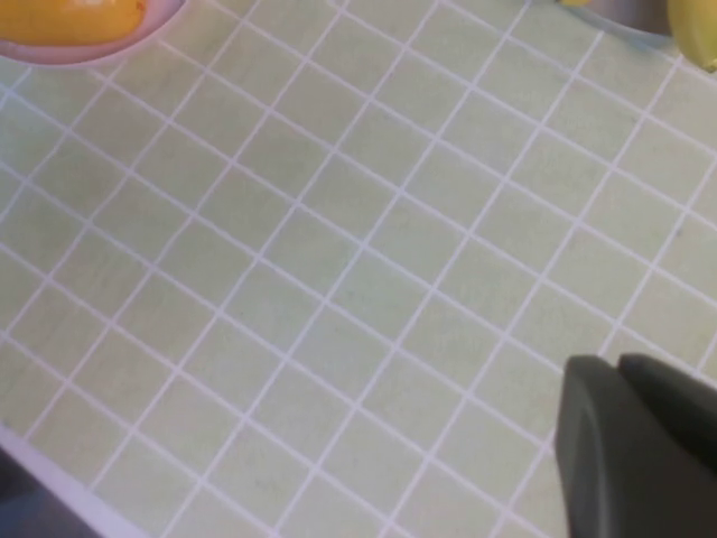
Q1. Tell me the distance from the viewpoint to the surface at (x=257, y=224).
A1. 0.423 m

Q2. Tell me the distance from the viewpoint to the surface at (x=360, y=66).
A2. 0.445 m

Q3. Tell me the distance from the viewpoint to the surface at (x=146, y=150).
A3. 0.435 m

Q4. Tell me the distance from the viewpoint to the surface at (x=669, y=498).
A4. 0.075 m

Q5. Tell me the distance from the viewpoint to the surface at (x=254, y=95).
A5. 0.443 m

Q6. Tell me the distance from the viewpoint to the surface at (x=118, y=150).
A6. 0.438 m

